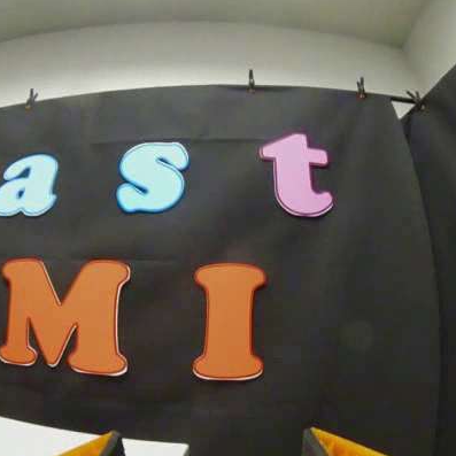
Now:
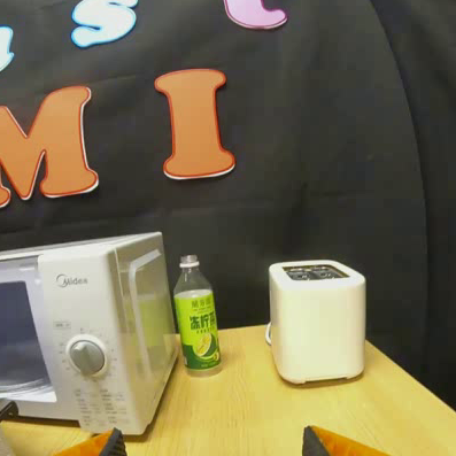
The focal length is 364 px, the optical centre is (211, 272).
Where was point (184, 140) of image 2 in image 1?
[216, 341]
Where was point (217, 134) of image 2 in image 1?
[249, 339]
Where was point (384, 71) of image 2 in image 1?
[418, 269]
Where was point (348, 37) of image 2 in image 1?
[389, 229]
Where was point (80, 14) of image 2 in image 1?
[129, 167]
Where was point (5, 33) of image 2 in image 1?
[50, 166]
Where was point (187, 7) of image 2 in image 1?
[236, 179]
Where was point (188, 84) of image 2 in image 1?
[228, 281]
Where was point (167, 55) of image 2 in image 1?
[210, 241]
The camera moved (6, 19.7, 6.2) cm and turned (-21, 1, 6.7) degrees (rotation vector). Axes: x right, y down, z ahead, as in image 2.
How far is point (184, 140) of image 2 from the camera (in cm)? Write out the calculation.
In image 1: (216, 341)
Lens distortion: too large to triangulate
Estimated depth ≈ 75.7 cm
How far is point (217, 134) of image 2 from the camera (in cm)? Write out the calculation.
In image 1: (249, 339)
Lens distortion: too large to triangulate
Estimated depth ≈ 75.4 cm
